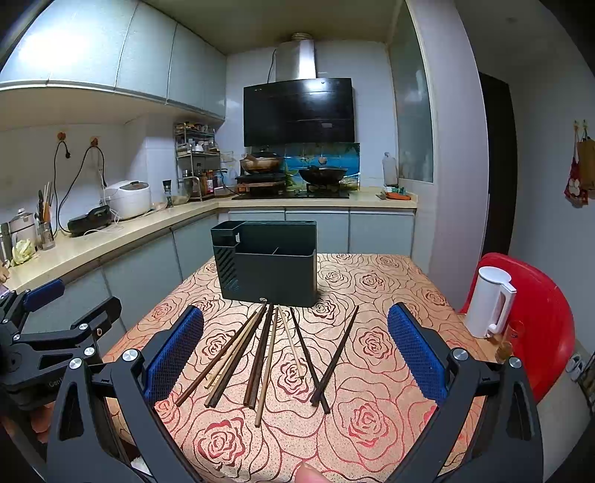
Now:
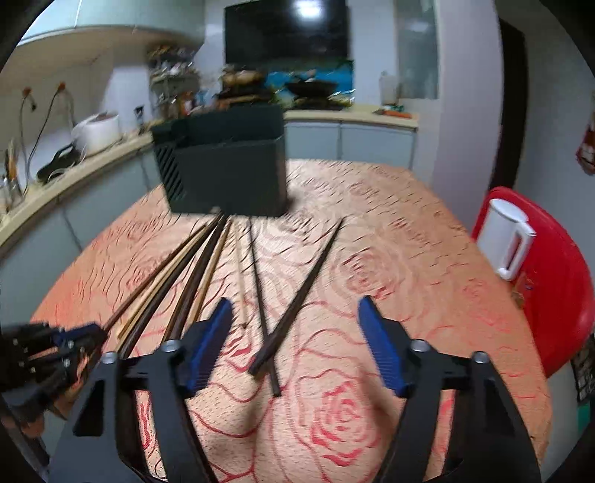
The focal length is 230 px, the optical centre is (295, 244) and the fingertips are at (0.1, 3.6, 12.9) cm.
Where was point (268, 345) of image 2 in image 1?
[320, 387]
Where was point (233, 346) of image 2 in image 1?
[296, 389]
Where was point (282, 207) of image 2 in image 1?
[314, 300]
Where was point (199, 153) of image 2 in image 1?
[254, 259]
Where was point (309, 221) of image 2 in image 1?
[334, 310]
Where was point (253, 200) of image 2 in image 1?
[292, 295]
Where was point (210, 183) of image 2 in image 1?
[261, 281]
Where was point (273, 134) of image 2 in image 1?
[310, 249]
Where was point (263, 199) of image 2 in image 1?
[301, 295]
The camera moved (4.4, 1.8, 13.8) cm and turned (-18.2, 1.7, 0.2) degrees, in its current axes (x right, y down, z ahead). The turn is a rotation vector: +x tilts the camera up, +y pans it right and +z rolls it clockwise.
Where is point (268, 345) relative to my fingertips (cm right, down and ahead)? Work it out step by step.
In image 1: (320, 387)
Lens distortion: too large to triangulate
Depth by eye ≈ 16.7 cm
Right of the camera ≈ -2.1 cm
Down from the camera ≈ 7.9 cm
From the fingertips = (right, down, depth) - fingertips = (-2.1, 7.9, 16.7) - (0.1, 3.6, 12.9) = (-2.2, 4.3, 3.8) cm
Between the fingers? no
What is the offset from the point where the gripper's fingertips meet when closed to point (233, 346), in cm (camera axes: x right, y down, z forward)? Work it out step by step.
In image 1: (296, 389)
Lens distortion: too large to triangulate
Depth by eye ≈ 17.0 cm
Right of the camera ≈ -5.1 cm
Down from the camera ≈ 8.4 cm
From the fingertips = (right, down, depth) - fingertips = (-5.1, 8.4, 17.0) - (0.1, 3.6, 12.9) = (-5.2, 4.8, 4.1) cm
Between the fingers? no
